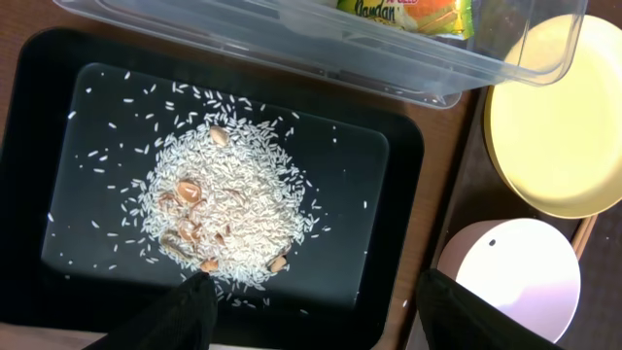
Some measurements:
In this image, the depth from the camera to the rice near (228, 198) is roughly 24.8 cm.
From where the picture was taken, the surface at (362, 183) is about 27.3 cm away.
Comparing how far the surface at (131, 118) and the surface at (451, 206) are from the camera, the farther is the surface at (451, 206).
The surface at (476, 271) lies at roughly 29.6 cm from the camera.
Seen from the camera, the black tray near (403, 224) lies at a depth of 24.5 cm.
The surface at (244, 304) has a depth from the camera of 26.0 cm.
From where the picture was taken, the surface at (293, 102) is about 25.0 cm away.
